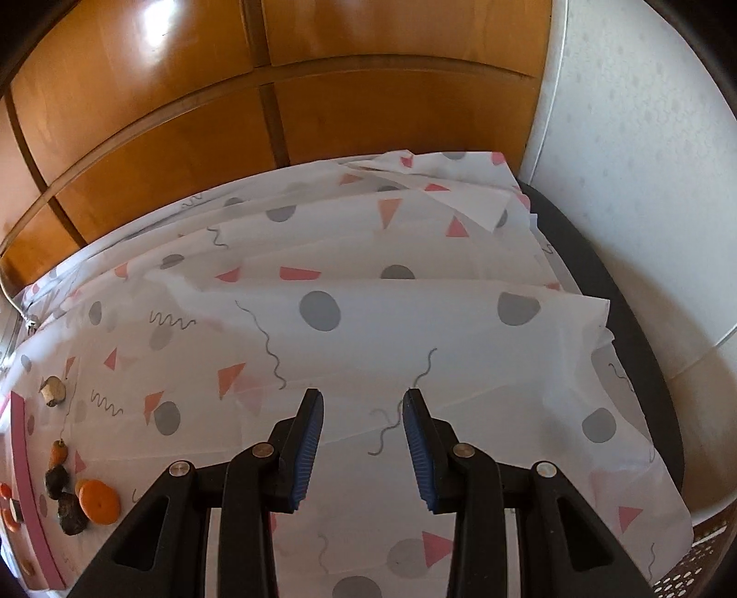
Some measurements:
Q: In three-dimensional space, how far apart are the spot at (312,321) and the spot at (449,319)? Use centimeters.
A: Approximately 9.7 cm.
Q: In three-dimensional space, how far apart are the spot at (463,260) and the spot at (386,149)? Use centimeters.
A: Approximately 20.3 cm.
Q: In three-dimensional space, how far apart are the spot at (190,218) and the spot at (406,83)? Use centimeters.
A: Approximately 32.3 cm.
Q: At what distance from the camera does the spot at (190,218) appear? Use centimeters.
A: Approximately 30.1 cm.
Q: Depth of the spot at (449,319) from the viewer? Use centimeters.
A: Approximately 18.2 cm.
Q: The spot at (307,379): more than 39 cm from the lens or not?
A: No.
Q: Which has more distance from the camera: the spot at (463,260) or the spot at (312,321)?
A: The spot at (463,260).
